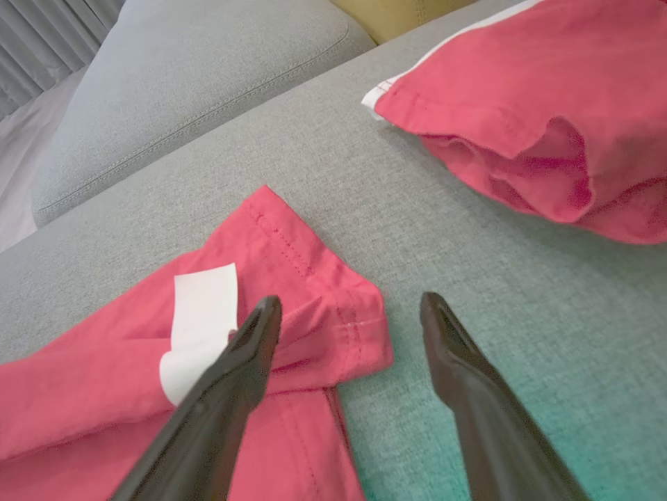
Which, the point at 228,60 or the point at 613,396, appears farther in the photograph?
the point at 228,60

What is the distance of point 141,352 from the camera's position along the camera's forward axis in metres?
0.130

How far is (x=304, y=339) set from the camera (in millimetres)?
121

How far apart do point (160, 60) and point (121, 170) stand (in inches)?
8.43

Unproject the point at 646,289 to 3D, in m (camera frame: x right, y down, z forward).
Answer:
(0.106, 0.013, 0.109)

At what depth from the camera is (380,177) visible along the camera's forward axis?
181mm

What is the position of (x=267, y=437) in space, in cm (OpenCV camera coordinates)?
(-2.2, 6.3, 11.1)

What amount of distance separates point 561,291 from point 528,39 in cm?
11.3

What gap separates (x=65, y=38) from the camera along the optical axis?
281.2cm

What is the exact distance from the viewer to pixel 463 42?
0.170 meters

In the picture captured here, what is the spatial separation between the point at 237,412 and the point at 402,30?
0.498 metres

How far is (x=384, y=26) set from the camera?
46.6 cm

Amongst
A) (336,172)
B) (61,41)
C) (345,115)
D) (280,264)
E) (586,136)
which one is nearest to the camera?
(586,136)

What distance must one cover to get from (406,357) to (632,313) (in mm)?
76

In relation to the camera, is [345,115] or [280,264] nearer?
[280,264]

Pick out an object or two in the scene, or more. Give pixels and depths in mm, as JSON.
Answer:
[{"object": "white label", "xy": [199, 312], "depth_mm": 134}]

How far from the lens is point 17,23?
8.702ft

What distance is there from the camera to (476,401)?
0.219ft
